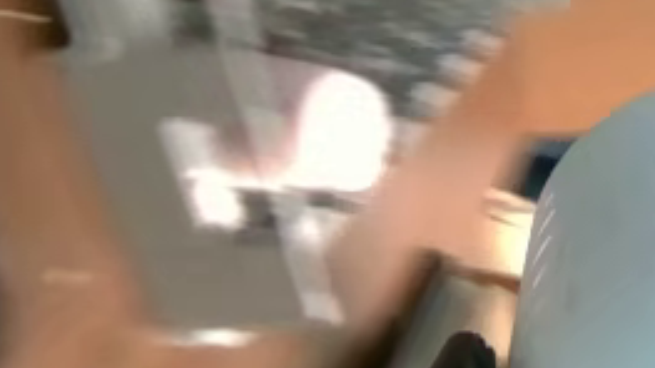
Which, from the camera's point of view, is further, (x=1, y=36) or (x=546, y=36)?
(x=546, y=36)

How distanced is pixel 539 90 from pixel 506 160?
0.117 meters

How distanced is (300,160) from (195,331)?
106 millimetres

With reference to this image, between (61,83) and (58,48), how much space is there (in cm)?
1.6

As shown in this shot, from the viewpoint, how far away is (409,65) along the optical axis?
1.992 ft

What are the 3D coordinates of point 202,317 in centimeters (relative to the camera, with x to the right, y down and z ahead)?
(-5.7, 6.3, 42.1)

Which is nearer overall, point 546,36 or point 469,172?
point 469,172

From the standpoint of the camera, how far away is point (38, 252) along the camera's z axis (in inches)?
15.30

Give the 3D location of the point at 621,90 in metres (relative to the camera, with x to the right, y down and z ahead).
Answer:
(0.354, -0.111, 0.933)

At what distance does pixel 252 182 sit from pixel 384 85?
23.4cm

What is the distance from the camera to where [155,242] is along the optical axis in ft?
1.339

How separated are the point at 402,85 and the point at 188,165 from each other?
0.255 m

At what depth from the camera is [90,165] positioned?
400 millimetres

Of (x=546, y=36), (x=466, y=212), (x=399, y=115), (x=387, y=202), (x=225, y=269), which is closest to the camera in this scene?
(x=225, y=269)

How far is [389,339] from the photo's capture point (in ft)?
2.187

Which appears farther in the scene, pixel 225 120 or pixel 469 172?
pixel 469 172

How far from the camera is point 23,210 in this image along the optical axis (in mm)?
380

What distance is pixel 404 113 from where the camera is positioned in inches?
23.42

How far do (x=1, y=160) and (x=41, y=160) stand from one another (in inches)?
0.76

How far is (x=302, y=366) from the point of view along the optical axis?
0.567 meters

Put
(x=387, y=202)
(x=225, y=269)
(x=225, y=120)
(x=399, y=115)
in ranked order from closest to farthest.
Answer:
(x=225, y=120)
(x=225, y=269)
(x=399, y=115)
(x=387, y=202)

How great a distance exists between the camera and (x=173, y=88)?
1.180 feet

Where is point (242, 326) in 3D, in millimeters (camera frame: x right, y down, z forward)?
(-38, 67, 412)
